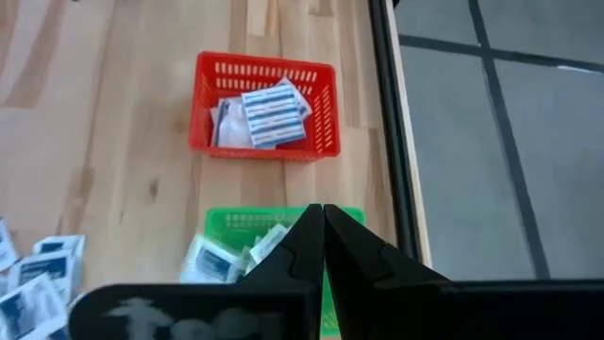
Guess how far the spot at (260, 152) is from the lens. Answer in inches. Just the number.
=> 12.2
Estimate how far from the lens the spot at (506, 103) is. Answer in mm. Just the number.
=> 1582
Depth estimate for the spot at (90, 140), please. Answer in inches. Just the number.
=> 13.1
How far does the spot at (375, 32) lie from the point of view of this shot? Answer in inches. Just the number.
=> 17.8
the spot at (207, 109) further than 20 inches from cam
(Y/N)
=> N
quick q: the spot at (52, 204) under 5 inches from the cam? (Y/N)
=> N
